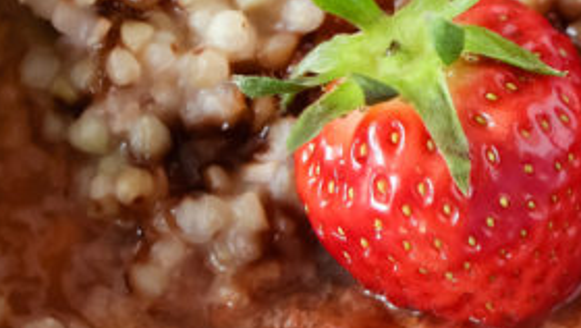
How long would a straight line from the green strawberry calyx at (x=399, y=59) to the red strawberry at (x=451, y=150) be? -> approximately 11 mm
How far away from the viewer does the green strawberry calyx at (x=399, y=59) sit? -> approximately 235 mm
Say the depth of the red strawberry at (x=451, y=150). -> approximately 230 mm
